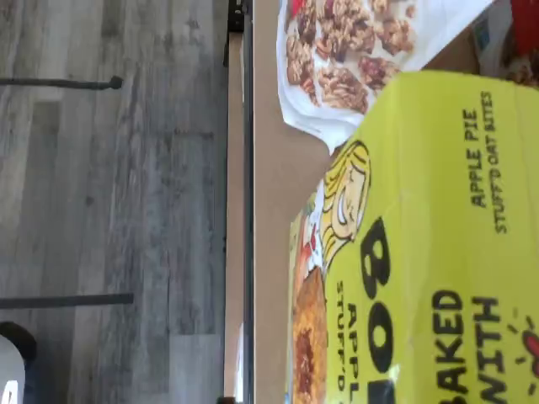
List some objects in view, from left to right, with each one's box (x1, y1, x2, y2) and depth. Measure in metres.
1. white granola bag: [276, 0, 493, 153]; 0.241 m
2. white granola bag: [473, 0, 539, 88]; 0.316 m

